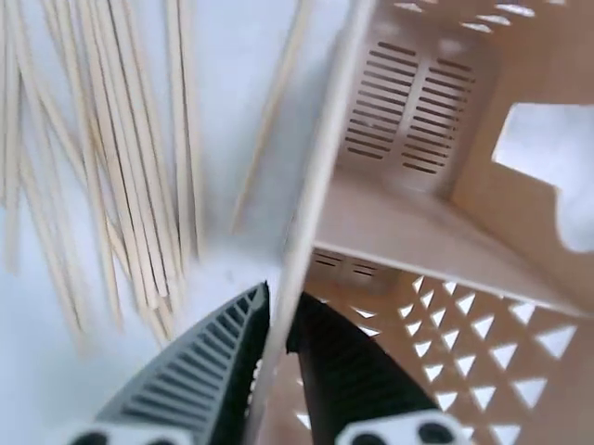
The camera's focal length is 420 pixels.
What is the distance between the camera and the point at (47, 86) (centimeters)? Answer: Approx. 21.7 centimeters
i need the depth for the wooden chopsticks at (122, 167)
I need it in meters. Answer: Approx. 0.232 meters
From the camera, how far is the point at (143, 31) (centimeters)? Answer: Approx. 20.6 centimeters
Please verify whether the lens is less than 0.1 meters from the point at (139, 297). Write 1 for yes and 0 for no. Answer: 0
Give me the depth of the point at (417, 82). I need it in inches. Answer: Approx. 8.6 inches
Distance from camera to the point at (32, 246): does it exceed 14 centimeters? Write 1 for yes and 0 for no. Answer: 1
